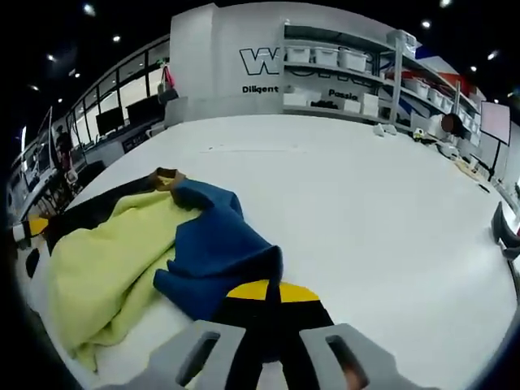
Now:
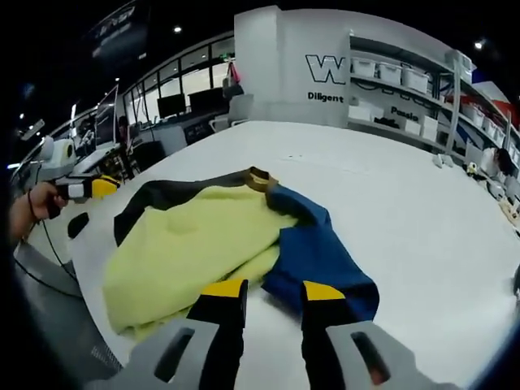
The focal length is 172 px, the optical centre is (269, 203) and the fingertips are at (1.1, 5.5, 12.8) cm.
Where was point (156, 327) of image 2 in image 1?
[91, 348]
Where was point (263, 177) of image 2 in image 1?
[170, 176]
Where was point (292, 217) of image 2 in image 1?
[198, 210]
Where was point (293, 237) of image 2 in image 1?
[190, 231]
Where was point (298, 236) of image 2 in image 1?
[195, 228]
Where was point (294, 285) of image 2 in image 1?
[190, 280]
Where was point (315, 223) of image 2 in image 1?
[214, 210]
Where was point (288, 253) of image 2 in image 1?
[183, 248]
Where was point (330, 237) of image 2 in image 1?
[230, 221]
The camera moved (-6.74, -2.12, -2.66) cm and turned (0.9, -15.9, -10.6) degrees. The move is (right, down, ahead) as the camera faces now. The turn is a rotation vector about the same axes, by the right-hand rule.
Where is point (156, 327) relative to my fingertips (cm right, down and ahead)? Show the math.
Match in image 1: (91, 348)
Lens distortion: too large to triangulate
Depth ≈ 12.3 cm
Right of the camera ≈ -12.9 cm
Down from the camera ≈ 14.0 cm
Offset = (right, down, depth) − fingertips = (-12.9, 14.0, 12.3) − (1.1, 5.5, 12.8) = (-14.0, 8.5, -0.5) cm
Between the fingers? no
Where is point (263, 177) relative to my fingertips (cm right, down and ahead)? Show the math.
Match in image 1: (170, 176)
Lens distortion: too large to triangulate
Depth ≈ 35.5 cm
Right of the camera = (x − centre x) × depth ÷ focal length = (263 − 269) × 35.5 ÷ 172 = -1.2 cm
Down from the camera = (y − centre y) × depth ÷ focal length = (177 − 203) × 35.5 ÷ 172 = -5.4 cm
Offset = (right, down, depth) − fingertips = (-1.2, -5.4, 35.5) − (1.1, 5.5, 12.8) = (-2.3, -10.9, 22.7) cm
Between the fingers? no
